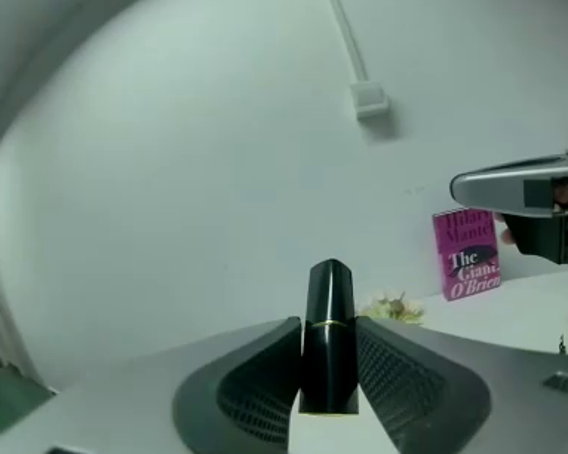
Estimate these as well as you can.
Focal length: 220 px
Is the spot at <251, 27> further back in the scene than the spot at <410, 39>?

yes

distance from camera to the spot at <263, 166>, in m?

Around 0.599 m.

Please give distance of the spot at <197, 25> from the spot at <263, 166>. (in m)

That's roughly 0.567 m.

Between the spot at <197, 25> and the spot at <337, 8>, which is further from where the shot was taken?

The spot at <197, 25> is deeper.

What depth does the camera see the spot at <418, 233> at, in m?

About 0.526 m.

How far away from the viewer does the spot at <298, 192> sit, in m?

0.586 m, roughly.

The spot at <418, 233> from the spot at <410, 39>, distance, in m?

About 0.568 m, straight-line.

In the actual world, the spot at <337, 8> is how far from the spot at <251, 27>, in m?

I'd say 0.268 m.

